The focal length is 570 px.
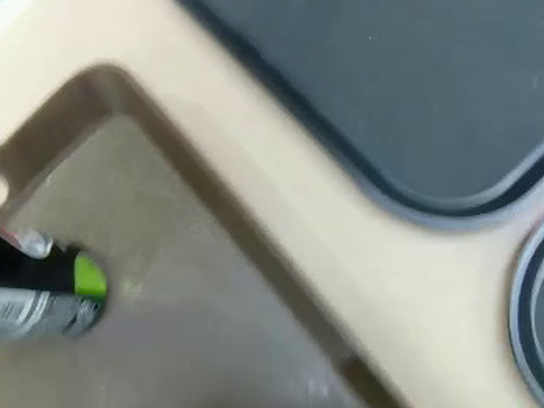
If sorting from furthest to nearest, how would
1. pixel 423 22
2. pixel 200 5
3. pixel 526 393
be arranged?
pixel 200 5 → pixel 423 22 → pixel 526 393

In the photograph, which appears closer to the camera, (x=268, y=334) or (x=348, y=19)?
(x=268, y=334)

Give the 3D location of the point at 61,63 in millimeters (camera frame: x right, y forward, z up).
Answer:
(-129, 332, 91)

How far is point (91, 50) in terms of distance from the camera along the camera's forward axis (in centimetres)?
32.9

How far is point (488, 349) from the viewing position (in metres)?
0.255

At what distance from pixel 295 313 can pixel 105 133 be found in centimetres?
14.8

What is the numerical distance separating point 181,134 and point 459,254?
0.154 meters

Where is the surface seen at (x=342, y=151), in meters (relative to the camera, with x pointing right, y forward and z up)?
(0.036, 0.285, 0.027)

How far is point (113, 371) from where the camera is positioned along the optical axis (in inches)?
11.23

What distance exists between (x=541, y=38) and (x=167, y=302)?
0.247m

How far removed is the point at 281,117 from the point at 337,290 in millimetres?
94

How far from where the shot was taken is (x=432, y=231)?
10.66 inches

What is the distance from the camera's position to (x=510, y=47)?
27.8 cm

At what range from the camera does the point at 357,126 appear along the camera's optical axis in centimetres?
28.6

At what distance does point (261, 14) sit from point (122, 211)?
13.4cm

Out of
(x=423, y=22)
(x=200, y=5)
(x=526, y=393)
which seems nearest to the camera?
(x=526, y=393)

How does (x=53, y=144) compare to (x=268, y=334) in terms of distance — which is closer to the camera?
(x=268, y=334)

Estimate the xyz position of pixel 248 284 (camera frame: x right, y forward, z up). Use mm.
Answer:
(-12, 280, -40)

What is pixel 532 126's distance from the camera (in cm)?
26.9

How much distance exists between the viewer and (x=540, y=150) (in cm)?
26.6

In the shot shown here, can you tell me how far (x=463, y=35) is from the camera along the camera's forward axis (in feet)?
0.932

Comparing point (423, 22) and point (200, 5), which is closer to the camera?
point (423, 22)

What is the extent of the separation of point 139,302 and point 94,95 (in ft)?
0.393
